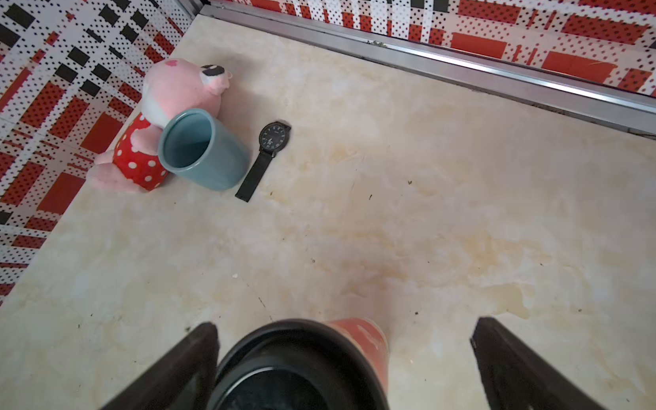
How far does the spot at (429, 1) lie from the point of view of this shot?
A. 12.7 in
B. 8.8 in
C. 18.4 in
A.
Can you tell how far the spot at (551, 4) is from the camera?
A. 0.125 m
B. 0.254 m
B.
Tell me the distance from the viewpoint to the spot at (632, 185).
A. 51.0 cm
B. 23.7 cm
B.
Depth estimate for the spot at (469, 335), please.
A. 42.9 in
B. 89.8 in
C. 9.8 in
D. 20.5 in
C.
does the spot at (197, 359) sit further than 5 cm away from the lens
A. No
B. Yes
B.
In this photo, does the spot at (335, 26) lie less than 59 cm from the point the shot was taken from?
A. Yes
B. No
A.
